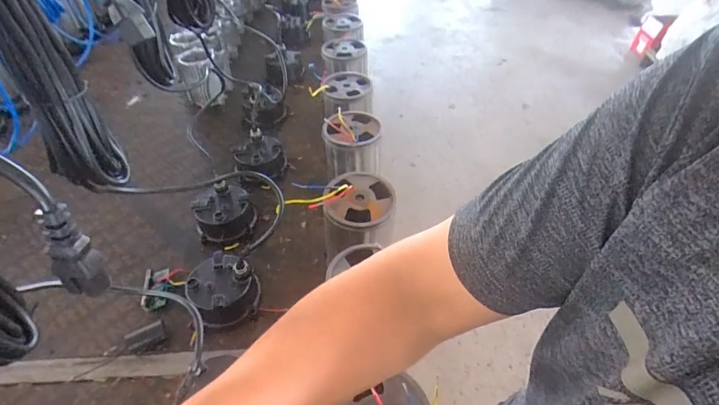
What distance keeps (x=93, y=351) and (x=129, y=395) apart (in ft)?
0.364

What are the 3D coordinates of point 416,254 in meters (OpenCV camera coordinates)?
(0.048, 0.043, 0.317)

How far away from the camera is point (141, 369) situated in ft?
1.992

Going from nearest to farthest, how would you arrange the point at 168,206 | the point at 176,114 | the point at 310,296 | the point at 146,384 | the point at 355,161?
the point at 310,296 → the point at 146,384 → the point at 355,161 → the point at 168,206 → the point at 176,114

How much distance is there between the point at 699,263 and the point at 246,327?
24.40 inches

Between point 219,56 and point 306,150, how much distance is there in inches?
16.65

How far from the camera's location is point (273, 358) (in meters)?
0.301

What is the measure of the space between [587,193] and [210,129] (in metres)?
0.964

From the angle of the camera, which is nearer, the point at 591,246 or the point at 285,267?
the point at 591,246

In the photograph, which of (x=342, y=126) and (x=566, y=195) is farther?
(x=342, y=126)

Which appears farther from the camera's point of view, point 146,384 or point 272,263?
point 272,263

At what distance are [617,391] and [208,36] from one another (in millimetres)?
1304

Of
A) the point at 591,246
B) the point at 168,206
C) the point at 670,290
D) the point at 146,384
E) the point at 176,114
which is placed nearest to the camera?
the point at 670,290

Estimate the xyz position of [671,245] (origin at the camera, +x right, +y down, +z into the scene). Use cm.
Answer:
(15.8, 2.2, 19.3)

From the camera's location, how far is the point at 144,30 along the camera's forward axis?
1.067 ft

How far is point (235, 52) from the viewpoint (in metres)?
1.282

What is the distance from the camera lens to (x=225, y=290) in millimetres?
639

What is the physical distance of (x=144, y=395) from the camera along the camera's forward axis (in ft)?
1.908

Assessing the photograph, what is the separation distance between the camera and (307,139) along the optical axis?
1.031 m

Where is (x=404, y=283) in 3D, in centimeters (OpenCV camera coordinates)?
(3.6, 6.5, 30.4)

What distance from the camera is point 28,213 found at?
81.9 centimetres

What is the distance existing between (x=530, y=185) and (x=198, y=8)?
2.539ft

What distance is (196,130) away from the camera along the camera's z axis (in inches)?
39.65
